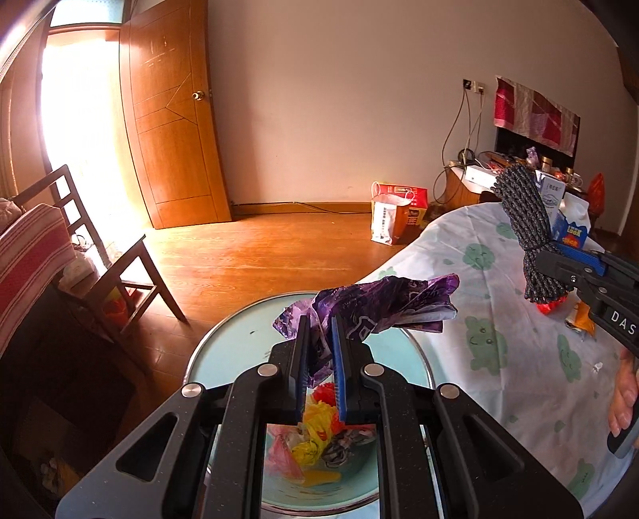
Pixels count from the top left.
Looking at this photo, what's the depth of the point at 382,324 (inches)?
Around 5.9 in.
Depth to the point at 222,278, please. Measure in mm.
1295 mm.
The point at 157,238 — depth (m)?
The point at 157,238 sits about 1.731 m away.
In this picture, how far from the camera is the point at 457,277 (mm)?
Roughly 171 mm.
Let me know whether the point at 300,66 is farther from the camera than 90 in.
No.
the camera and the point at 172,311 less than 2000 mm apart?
Yes.
